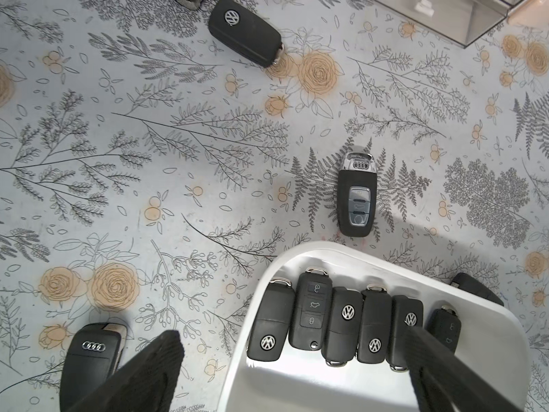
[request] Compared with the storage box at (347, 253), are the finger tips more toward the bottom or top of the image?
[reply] Bottom
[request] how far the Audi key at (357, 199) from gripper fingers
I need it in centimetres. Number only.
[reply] 15.7
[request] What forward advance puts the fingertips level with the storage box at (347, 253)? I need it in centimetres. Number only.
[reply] 7.5
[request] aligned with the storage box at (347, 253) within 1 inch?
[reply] No
